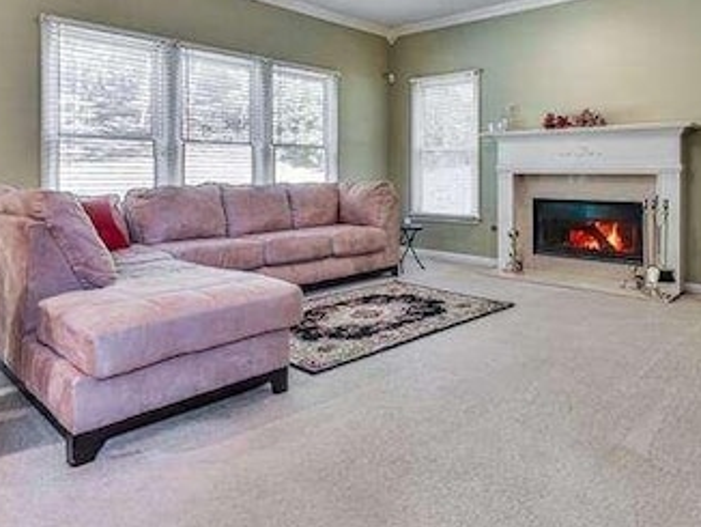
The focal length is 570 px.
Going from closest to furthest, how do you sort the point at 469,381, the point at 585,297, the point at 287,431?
the point at 287,431, the point at 469,381, the point at 585,297

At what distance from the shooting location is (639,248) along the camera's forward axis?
16.5 feet

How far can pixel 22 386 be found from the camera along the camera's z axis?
9.26 ft

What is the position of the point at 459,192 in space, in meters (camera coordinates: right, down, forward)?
(1.25, -0.83, 6.34)

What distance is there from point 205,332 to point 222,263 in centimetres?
185

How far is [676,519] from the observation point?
1833 millimetres

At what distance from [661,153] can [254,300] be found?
374 cm

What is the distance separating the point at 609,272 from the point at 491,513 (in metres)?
3.93

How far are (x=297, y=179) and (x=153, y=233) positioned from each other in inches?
77.9

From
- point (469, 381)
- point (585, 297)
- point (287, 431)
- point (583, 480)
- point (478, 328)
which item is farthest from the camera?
point (585, 297)

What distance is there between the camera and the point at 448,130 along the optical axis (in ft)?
20.8

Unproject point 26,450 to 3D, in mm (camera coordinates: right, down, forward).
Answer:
(-1217, 680, 2394)

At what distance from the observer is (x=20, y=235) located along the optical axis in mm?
2569

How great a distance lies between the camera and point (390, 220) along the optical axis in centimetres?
538

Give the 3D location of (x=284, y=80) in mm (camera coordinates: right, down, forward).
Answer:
(-667, -1918, 5718)

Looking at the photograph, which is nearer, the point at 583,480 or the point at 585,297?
the point at 583,480

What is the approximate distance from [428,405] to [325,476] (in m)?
0.71

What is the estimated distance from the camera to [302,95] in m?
5.92

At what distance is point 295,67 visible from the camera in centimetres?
573

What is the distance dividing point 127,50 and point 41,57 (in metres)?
0.65

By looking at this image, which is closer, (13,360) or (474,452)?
(474,452)

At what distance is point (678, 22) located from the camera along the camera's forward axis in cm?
445

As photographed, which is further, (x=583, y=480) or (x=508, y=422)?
(x=508, y=422)
